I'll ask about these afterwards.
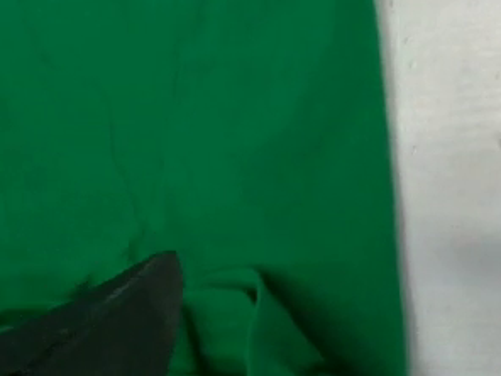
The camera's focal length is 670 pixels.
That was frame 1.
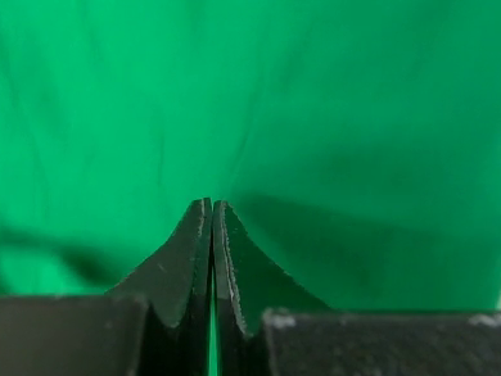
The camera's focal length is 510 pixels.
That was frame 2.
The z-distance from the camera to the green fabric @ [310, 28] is fifteen centimetres.
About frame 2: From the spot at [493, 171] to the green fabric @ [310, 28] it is six centimetres.
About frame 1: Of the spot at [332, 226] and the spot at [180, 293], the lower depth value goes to the spot at [180, 293].
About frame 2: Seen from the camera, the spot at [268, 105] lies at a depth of sixteen centimetres.
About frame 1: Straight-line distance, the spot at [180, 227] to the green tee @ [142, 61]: seven centimetres.
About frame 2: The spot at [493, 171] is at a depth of fourteen centimetres.
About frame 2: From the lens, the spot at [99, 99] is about nineteen centimetres away.
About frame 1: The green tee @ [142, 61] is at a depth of twenty-seven centimetres.
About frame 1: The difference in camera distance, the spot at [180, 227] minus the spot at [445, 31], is four centimetres.
